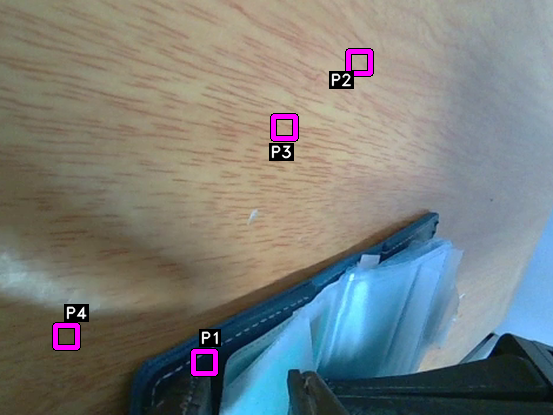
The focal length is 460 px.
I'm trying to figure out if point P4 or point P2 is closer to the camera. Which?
point P4
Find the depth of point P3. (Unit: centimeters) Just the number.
10.0
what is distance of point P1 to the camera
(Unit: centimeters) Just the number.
9.6
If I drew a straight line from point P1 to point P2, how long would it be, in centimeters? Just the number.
8.0
